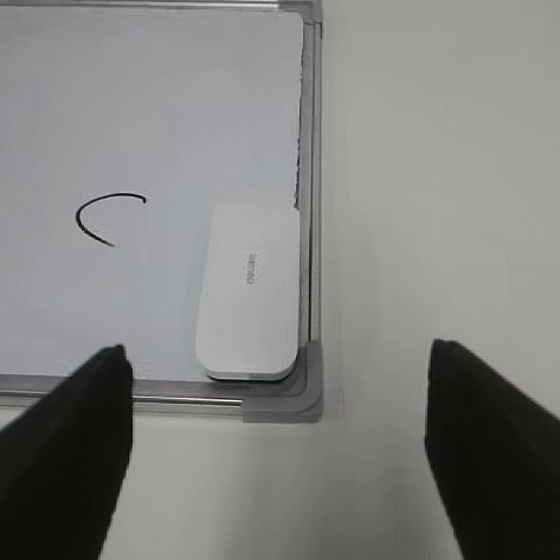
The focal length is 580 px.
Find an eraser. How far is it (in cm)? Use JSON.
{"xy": [248, 294], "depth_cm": 38.3}
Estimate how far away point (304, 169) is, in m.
0.47
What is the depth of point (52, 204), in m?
0.45
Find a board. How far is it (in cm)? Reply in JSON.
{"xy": [20, 141], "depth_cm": 49.5}
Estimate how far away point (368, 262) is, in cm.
41.9
